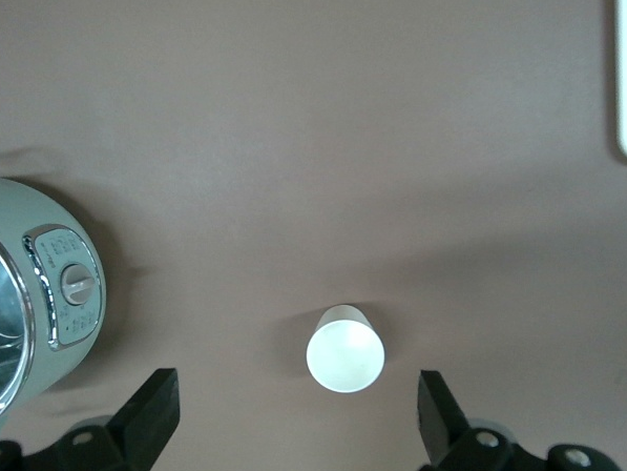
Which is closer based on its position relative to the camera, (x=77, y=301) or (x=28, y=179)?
(x=77, y=301)

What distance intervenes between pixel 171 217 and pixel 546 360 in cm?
47.8

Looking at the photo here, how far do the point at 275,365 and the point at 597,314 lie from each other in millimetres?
389

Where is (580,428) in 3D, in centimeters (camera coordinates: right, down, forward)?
(33.1, 23.9, 49.1)

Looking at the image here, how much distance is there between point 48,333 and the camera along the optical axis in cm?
37.6

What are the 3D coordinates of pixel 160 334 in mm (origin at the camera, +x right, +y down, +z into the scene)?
(-186, 120, 496)

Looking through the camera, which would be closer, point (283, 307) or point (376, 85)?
point (376, 85)

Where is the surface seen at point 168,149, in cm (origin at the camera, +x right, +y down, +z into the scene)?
(-16.4, -9.7, 46.5)

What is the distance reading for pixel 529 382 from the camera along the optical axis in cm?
48.5

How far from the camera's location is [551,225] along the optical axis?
46.0 centimetres

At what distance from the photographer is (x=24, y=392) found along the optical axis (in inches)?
14.87

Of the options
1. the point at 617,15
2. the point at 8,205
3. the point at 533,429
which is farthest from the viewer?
the point at 533,429

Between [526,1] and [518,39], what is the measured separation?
0.039 meters

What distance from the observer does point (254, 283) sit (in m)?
0.483

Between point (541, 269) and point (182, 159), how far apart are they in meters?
0.434

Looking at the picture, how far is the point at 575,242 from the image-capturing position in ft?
1.513

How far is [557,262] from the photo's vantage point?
1.526 ft

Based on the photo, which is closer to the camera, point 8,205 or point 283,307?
point 8,205

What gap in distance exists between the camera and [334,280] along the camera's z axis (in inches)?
18.84

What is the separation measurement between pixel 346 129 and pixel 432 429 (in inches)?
14.65

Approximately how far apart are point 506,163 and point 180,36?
389 millimetres

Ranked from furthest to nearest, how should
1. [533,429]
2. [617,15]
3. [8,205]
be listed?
[533,429] → [617,15] → [8,205]

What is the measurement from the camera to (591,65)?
43.5cm
